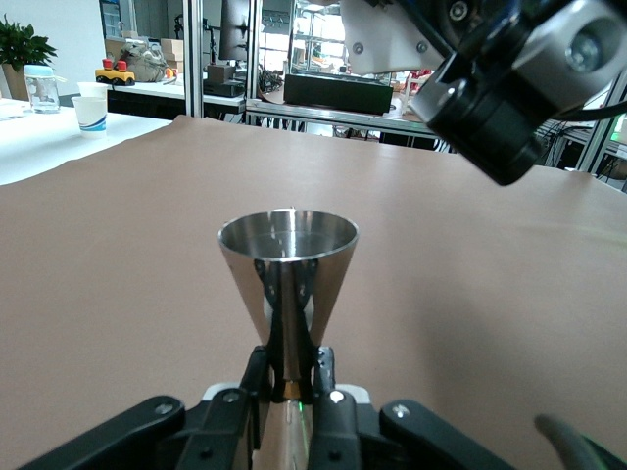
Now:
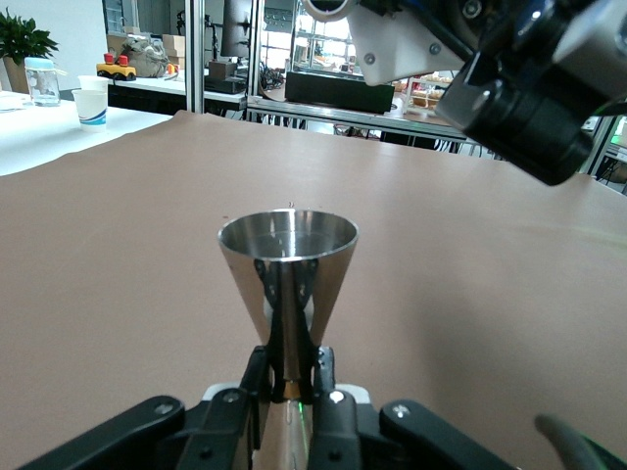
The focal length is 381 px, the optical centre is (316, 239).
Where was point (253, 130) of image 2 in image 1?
[252, 133]
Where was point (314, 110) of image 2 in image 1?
[313, 112]
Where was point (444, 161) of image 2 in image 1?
[443, 161]
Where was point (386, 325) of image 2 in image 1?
[388, 328]
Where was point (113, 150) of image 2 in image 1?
[113, 156]
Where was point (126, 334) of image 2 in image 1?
[130, 342]
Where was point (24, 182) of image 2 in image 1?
[26, 190]
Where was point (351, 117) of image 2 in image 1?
[350, 118]
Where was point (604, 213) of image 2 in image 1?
[605, 212]
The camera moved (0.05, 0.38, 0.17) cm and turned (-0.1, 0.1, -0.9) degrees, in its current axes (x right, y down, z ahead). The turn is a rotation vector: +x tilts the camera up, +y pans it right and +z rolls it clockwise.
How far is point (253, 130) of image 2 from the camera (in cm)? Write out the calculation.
In image 1: (252, 133)
Lens distortion: small
With the camera's turn undone = (252, 133) rotated by (0.1, -0.1, 0.9) degrees = (253, 131)
Shift in y = 131 − 130 = 1 px, too small to triangulate
Depth by eye ≈ 104.6 cm
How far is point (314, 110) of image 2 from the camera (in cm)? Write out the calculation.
In image 1: (313, 112)
Lens distortion: small
With the camera's turn undone = (313, 112) rotated by (0.1, -0.1, 0.9) degrees = (314, 111)
Shift in y = 111 − 110 = 1 px, too small to triangulate
Depth by eye ≈ 164.7 cm
